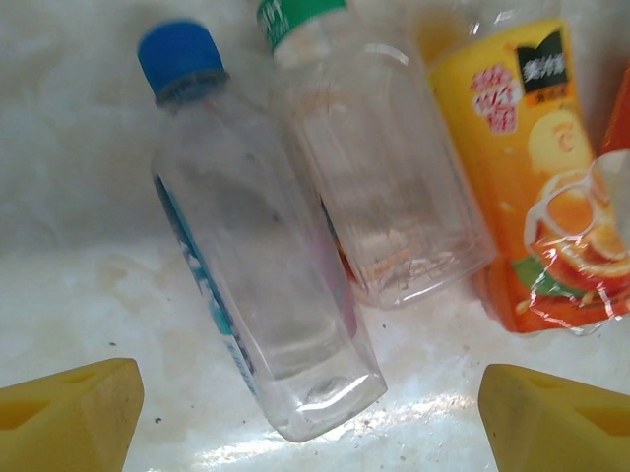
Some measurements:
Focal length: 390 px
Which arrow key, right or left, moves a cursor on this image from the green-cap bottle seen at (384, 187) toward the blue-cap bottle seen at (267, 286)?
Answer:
left
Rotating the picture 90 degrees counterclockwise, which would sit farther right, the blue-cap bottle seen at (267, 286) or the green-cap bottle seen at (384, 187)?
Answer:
the blue-cap bottle
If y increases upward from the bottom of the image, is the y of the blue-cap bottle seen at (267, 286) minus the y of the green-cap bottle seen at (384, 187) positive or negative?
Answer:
negative
